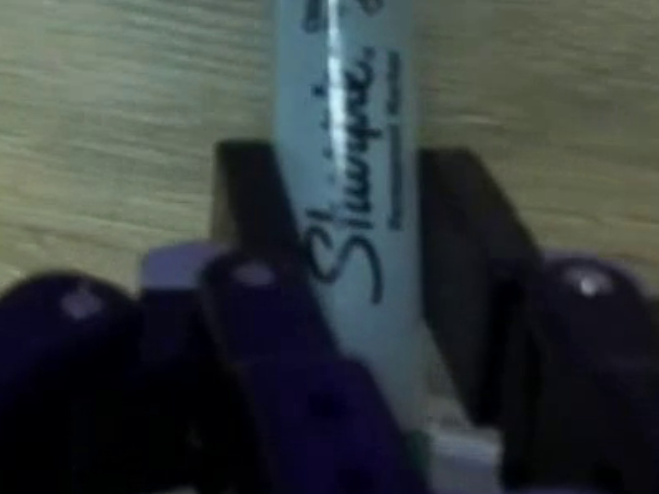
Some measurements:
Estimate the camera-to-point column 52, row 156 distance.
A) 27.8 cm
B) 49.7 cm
A) 27.8 cm
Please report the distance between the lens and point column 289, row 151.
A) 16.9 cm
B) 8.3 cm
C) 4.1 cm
A) 16.9 cm
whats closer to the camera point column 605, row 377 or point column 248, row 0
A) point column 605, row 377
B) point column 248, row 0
A) point column 605, row 377
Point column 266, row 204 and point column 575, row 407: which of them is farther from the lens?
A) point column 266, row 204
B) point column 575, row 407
A) point column 266, row 204
